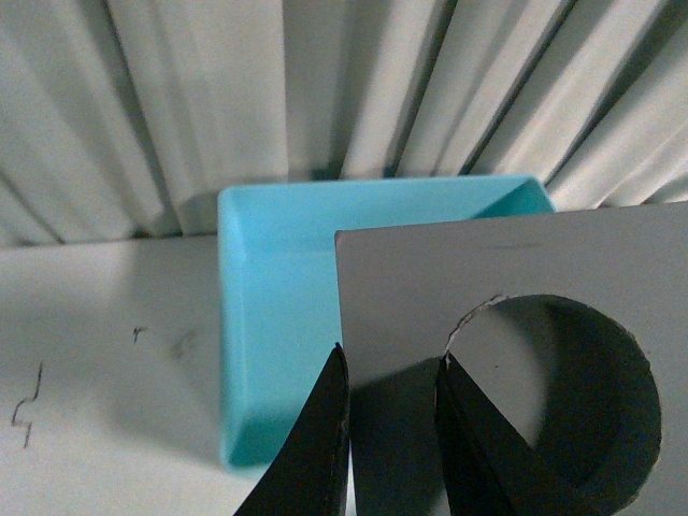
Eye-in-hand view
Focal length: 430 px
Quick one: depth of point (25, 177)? 34.7 centimetres
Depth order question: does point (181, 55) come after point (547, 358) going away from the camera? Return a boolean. True
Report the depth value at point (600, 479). 10.0 centimetres
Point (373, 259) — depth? 10.1 centimetres
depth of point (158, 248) 45.5 centimetres
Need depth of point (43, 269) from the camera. 42.6 centimetres
